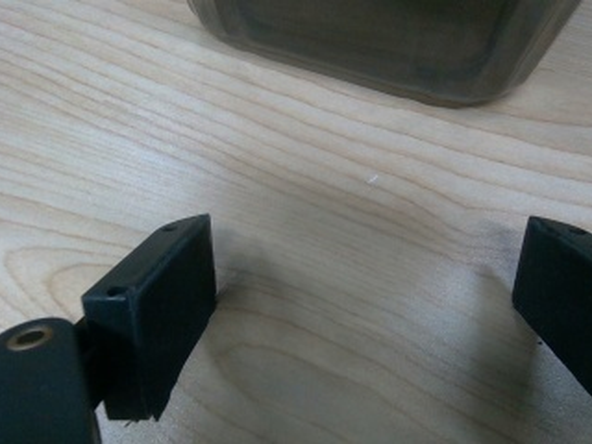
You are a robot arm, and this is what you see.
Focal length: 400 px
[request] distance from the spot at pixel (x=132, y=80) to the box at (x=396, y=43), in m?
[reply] Roughly 0.092 m.
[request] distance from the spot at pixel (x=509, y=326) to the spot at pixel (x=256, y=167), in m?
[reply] Roughly 0.082 m.
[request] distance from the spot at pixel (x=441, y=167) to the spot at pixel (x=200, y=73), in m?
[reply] Roughly 0.089 m.
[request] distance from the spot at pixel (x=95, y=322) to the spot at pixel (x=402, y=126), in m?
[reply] Roughly 0.102 m.
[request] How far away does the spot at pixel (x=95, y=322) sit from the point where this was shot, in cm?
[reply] 6.3 cm, roughly.
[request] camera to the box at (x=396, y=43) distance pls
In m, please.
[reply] Roughly 0.122 m from the viewpoint.
